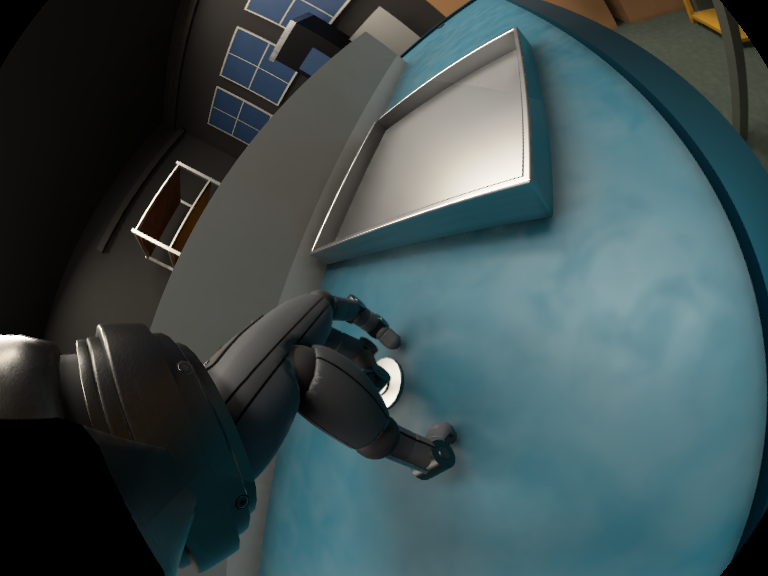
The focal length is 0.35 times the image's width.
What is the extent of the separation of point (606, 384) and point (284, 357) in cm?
11.3

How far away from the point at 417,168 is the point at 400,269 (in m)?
0.112

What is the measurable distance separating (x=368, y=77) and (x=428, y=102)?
0.314 meters

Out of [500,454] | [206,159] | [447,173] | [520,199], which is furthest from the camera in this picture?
[206,159]

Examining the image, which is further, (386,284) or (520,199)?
(386,284)

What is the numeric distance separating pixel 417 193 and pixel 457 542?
0.249 metres

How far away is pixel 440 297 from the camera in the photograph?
0.163m

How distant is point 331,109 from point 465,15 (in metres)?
0.602

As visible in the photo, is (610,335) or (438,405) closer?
(610,335)

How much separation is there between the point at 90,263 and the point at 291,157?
5875mm

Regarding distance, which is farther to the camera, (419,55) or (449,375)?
(419,55)

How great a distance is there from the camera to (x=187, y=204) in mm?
3951

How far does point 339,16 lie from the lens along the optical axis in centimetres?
217.2

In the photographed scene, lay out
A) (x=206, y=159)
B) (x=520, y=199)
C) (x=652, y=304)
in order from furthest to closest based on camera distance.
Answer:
(x=206, y=159), (x=520, y=199), (x=652, y=304)

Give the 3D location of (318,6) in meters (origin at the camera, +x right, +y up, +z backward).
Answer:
(-0.850, 3.653, -1.986)

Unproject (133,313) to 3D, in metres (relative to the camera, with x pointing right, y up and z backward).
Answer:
(-4.547, -0.463, -3.309)

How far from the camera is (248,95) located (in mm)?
3464

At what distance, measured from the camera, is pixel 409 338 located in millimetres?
169

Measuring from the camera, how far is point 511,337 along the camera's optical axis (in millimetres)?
114

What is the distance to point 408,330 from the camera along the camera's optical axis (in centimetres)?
17.3

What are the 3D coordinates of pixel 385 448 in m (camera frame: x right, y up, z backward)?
(0.001, -0.056, -0.082)

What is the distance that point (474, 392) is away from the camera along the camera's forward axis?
11.7 centimetres

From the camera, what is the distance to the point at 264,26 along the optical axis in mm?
2247
